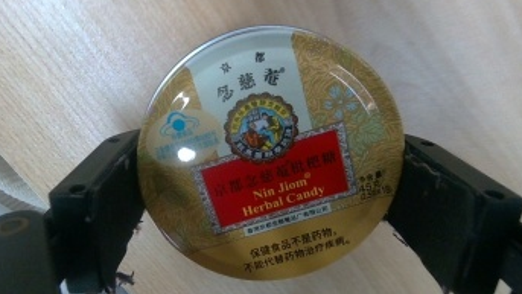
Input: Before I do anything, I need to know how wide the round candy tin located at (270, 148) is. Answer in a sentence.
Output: The real width of the round candy tin located at (270, 148) is roughly 0.066 metres.
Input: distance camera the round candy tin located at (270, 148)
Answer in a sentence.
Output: From the viewpoint of this photo, the round candy tin located at (270, 148) is 0.080 metres away.
